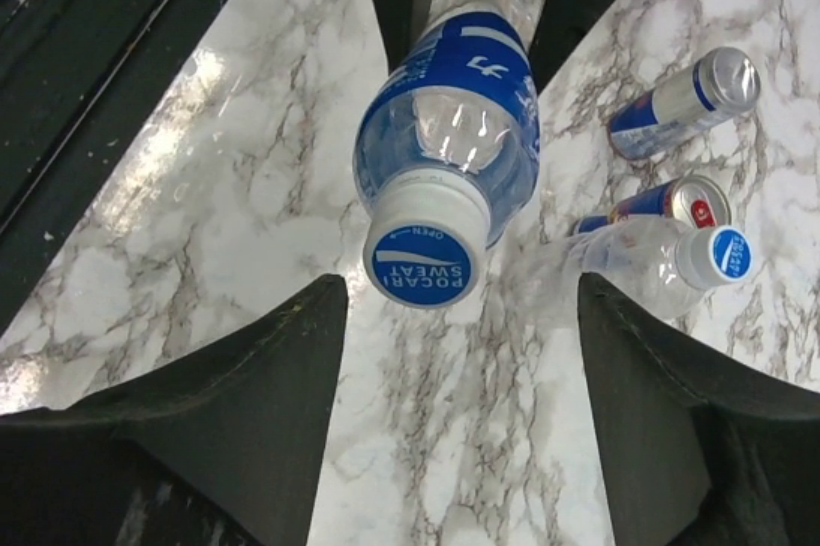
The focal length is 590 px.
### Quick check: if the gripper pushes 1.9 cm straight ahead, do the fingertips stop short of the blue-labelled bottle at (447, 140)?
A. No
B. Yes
B

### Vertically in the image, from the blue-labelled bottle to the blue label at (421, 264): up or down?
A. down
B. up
A

